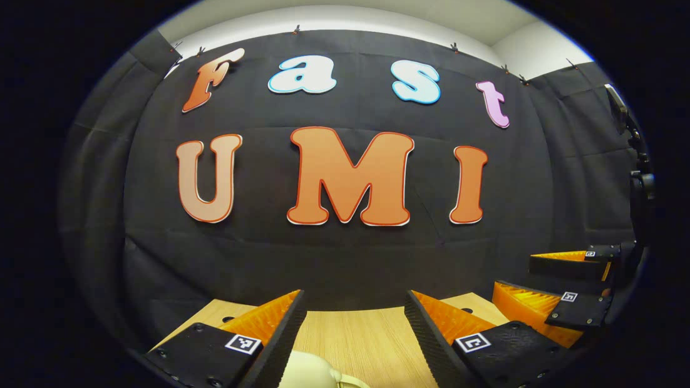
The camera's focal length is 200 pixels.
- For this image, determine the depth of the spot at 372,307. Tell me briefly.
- The spot at 372,307 sits 628 mm from the camera.
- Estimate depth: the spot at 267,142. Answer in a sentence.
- The distance from the camera to the spot at 267,142 comes out to 559 mm.
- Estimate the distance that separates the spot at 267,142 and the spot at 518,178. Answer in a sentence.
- As the crow flies, the spot at 267,142 to the spot at 518,178 is 1027 mm.
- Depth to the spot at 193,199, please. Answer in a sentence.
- The picture puts the spot at 193,199 at a depth of 543 mm.
